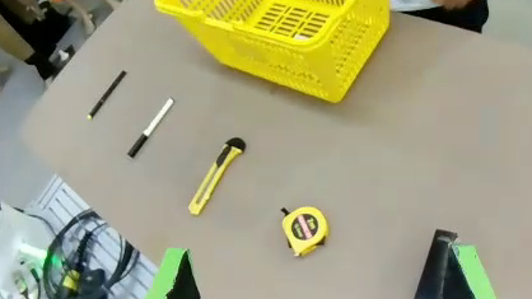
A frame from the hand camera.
<question>Moving the marker @ 169,102 horizontally to reach the tape measure @ 306,227: right or left?</question>
<answer>right</answer>
<question>Is the tape measure @ 306,227 too wide to fit in a gripper that opens to 3 cm? Write 1 for yes and 0 for no.</question>
<answer>1</answer>
<question>In the image, going from the tape measure @ 306,227 to the marker @ 169,102, is the direction up or down?</question>
<answer>up</answer>
